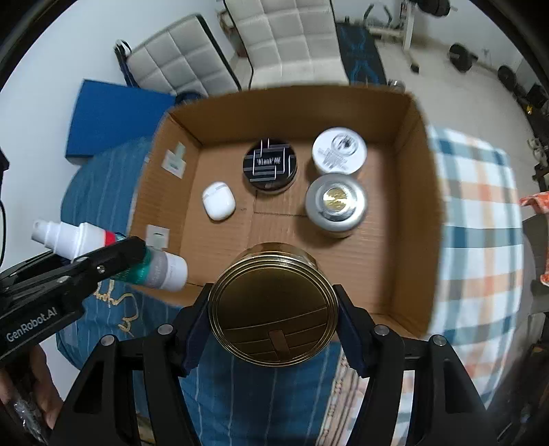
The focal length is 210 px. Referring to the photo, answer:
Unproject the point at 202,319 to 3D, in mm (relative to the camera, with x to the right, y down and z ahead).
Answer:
(-33, 40, 88)

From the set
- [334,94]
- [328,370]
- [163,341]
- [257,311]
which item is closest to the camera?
[163,341]

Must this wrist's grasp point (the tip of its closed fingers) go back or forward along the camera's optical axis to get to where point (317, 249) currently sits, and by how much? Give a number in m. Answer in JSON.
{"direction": "forward", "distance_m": 0.137}

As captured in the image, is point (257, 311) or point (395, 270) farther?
point (395, 270)

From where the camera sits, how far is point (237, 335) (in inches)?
3.68

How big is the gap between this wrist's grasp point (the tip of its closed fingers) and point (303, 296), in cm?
4.3

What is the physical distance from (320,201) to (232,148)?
0.614 ft

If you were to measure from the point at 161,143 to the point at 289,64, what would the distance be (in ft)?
2.593

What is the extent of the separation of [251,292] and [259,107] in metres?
0.238

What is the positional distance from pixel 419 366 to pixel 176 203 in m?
0.335

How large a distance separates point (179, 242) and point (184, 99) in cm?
69.8

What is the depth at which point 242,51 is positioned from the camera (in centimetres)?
67.6

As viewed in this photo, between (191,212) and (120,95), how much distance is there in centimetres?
65.4

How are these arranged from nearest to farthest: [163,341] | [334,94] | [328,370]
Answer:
[163,341] < [334,94] < [328,370]

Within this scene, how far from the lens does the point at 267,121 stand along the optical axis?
0.263 metres

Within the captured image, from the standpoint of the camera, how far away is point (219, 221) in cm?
30.7

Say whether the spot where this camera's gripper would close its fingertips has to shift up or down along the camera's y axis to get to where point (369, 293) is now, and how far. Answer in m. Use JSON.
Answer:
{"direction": "down", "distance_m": 0.040}

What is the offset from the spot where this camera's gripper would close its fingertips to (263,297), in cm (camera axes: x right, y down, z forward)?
(-0.6, -0.8, -3.9)

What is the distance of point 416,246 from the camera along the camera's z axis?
0.602 ft

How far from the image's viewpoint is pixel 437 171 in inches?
5.63

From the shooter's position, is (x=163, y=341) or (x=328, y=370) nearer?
(x=163, y=341)

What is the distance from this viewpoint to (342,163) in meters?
0.233

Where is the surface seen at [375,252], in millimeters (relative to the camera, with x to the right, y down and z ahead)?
(128, 26, 246)

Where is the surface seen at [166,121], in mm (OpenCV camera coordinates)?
(-156, -161, 249)

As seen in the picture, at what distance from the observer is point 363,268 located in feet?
0.808

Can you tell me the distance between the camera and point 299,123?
25.8 centimetres

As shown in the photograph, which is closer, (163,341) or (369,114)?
(163,341)
